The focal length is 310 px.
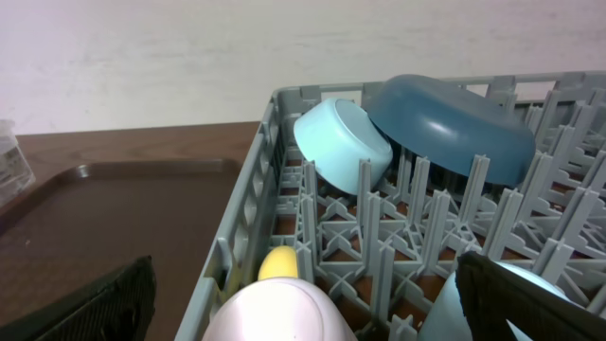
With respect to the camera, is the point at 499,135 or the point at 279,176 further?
the point at 279,176

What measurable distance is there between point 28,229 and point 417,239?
46.0cm

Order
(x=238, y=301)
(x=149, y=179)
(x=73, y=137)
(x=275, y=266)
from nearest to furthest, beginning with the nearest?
1. (x=238, y=301)
2. (x=275, y=266)
3. (x=149, y=179)
4. (x=73, y=137)

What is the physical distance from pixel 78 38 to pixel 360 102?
20.47 inches

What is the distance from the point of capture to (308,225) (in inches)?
10.61

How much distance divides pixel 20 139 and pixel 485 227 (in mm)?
843

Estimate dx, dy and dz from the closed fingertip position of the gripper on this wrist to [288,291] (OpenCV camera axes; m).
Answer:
(-0.004, 0.012, 0.021)

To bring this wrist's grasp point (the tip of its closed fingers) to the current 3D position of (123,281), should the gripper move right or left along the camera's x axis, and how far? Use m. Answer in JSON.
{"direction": "left", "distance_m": 0.047}

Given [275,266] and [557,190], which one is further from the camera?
[557,190]

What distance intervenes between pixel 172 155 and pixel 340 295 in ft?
1.261

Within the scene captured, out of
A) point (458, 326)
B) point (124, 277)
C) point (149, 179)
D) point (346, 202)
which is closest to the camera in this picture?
point (124, 277)

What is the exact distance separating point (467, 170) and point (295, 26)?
383 millimetres

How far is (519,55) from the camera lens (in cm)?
54.3

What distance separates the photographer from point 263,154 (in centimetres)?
33.2

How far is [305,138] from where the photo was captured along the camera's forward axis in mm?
319

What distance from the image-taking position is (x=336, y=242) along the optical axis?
0.993 feet

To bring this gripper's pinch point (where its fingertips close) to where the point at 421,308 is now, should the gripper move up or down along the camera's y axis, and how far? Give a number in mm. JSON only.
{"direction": "down", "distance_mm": 78}

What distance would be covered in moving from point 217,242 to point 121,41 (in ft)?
1.722

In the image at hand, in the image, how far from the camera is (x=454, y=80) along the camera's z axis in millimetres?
447

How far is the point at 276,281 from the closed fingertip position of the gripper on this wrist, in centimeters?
2.9

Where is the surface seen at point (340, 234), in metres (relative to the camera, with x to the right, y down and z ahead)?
(0.040, 0.065, 0.307)

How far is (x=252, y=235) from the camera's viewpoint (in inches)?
10.14

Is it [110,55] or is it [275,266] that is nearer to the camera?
[275,266]

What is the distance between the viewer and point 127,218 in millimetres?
382

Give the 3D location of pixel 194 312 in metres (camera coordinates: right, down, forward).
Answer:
(-0.054, 0.074, 0.158)

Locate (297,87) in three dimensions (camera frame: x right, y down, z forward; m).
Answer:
(-0.003, -0.124, 0.470)

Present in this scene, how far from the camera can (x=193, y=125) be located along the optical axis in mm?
629
